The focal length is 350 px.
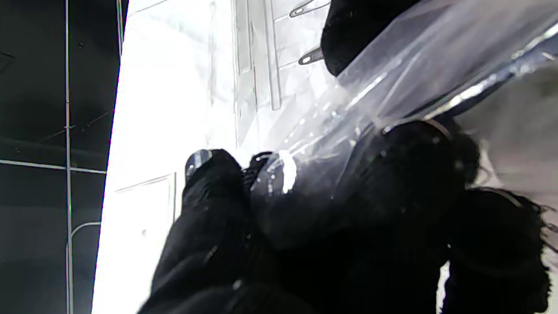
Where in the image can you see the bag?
(480, 58)

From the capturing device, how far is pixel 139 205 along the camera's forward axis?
0.742 meters

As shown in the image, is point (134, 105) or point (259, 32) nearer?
point (259, 32)

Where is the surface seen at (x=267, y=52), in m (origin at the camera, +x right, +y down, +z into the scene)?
(-0.021, -0.208, 0.697)

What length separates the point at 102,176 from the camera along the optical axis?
208.7 centimetres

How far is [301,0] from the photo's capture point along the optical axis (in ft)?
2.259

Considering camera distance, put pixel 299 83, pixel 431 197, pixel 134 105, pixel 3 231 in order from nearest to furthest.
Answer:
pixel 431 197 < pixel 299 83 < pixel 134 105 < pixel 3 231

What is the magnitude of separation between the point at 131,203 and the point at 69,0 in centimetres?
198.8

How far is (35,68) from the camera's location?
1963 mm

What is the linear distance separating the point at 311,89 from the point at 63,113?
1.846 metres

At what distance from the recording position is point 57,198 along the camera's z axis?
75.52 inches

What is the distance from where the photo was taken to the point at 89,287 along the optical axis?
1.929m

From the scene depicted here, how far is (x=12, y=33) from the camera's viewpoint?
1.921 meters

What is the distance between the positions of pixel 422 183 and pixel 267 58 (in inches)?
25.66

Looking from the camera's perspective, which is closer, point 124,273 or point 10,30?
point 124,273

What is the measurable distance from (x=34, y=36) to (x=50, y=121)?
0.478 m

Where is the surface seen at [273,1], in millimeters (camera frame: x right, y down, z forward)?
(-10, -321, 721)

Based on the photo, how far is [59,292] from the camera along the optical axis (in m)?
1.851
